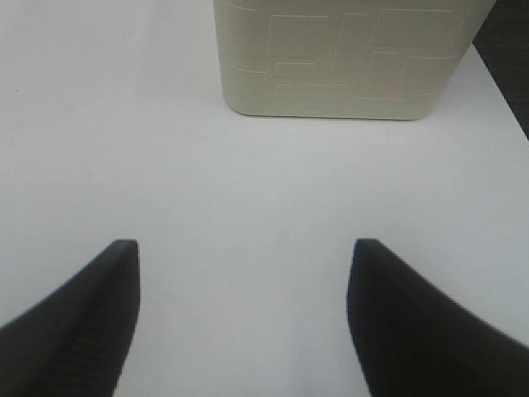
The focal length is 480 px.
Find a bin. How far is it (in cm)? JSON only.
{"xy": [359, 43], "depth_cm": 40.5}
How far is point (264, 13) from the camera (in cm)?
38.3
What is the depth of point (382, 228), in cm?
41.4
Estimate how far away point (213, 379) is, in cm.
33.6
